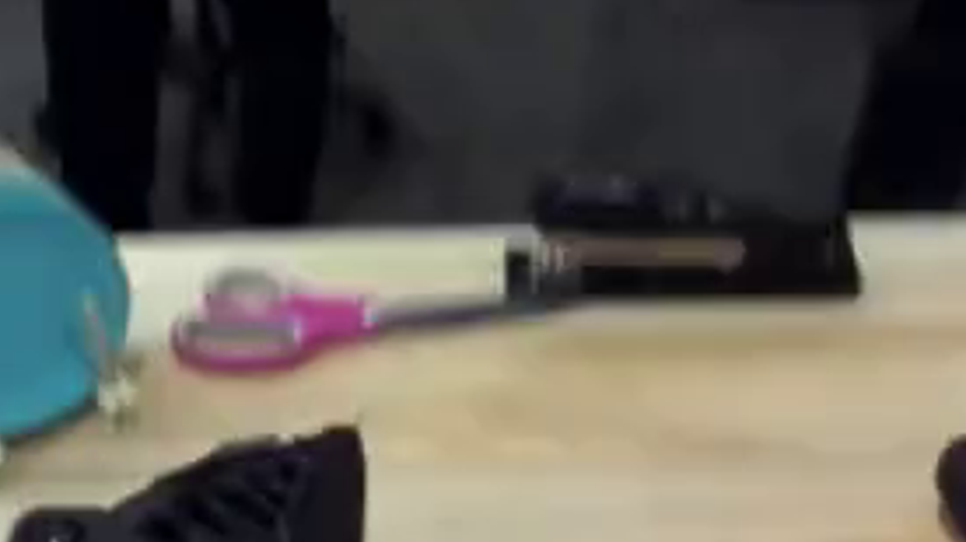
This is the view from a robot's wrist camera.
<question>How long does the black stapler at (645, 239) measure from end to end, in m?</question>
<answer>0.161 meters</answer>
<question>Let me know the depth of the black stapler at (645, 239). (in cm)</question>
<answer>64.8 centimeters</answer>
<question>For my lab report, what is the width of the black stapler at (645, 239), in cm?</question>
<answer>6.0 centimeters</answer>
